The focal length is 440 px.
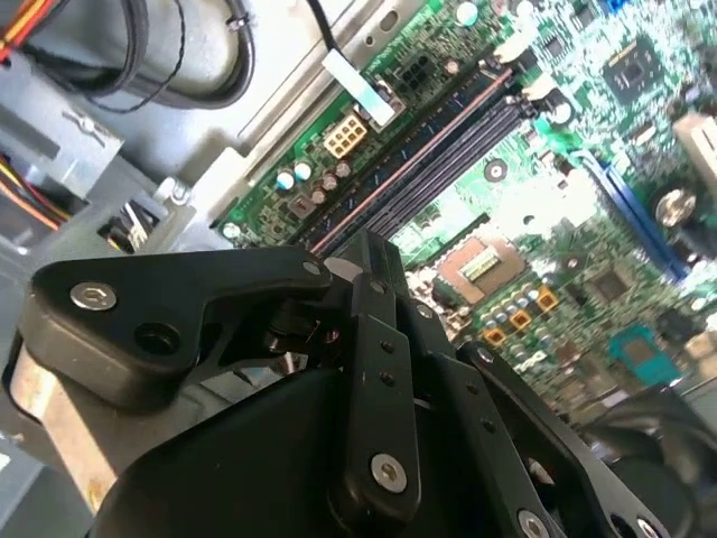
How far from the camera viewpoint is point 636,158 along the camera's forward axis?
0.719 ft

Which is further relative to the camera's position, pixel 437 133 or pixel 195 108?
pixel 195 108

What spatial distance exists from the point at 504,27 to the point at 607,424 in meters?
0.208

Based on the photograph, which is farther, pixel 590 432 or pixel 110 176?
pixel 590 432

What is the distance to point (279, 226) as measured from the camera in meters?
0.231

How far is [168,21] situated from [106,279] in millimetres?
168

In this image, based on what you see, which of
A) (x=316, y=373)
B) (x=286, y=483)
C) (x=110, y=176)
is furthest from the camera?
(x=110, y=176)

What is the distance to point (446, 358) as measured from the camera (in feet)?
0.324

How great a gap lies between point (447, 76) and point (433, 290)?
114 millimetres

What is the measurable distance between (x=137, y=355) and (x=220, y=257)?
0.120 ft

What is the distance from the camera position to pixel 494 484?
68mm

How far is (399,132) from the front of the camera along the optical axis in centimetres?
20.4

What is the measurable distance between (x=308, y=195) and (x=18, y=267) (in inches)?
4.68

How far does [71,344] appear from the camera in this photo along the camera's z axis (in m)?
0.063

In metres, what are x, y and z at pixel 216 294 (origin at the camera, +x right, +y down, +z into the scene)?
(-0.027, 0.005, 0.086)

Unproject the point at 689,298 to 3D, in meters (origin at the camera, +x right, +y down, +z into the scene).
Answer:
(0.199, 0.018, 0.263)

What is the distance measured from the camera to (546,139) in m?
0.213

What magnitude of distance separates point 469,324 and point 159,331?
22.1 centimetres

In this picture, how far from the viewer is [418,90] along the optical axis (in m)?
0.197

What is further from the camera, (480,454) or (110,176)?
(110,176)

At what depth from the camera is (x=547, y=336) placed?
0.266 metres

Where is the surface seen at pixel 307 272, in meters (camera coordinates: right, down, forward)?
(-0.012, 0.001, 0.111)

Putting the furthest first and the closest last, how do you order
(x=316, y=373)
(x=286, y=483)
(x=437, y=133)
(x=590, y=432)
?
(x=590, y=432)
(x=437, y=133)
(x=316, y=373)
(x=286, y=483)
